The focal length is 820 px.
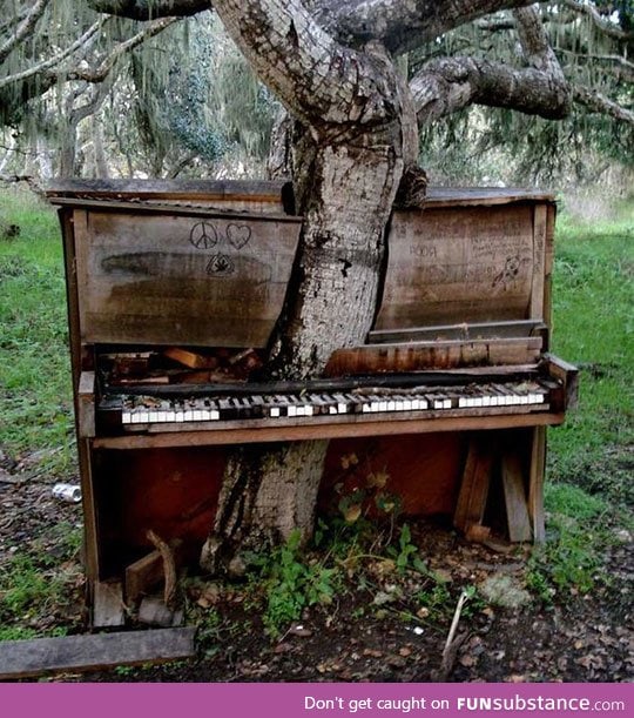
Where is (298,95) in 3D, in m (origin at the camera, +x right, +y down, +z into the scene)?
(-0.07, -1.06, 3.31)

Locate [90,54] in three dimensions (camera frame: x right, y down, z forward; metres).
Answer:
(-3.39, -4.56, 12.34)

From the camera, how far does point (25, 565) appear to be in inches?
167

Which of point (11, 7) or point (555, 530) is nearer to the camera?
point (555, 530)

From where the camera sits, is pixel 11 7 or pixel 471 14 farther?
pixel 11 7

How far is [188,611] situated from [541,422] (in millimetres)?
1789

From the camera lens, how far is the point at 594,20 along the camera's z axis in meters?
10.3

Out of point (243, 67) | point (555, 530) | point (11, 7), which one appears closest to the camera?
point (555, 530)

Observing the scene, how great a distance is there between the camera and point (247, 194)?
144 inches

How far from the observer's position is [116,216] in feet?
11.0

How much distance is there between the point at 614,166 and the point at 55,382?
12.8 meters

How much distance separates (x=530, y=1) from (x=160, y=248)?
2272 millimetres

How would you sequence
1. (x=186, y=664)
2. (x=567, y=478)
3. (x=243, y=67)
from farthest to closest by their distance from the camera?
(x=243, y=67) > (x=567, y=478) > (x=186, y=664)

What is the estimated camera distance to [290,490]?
389cm

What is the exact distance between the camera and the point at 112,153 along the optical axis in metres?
24.0

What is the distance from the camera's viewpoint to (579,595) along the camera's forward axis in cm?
382

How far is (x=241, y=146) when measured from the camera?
18812 millimetres

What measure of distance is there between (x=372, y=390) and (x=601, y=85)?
914 centimetres

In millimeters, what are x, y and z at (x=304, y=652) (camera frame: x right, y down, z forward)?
(-52, 1228, 3438)

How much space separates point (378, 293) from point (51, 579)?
2145 mm

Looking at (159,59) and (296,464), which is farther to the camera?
(159,59)

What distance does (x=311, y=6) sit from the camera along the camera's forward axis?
148 inches

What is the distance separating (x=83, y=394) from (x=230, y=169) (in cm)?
2099
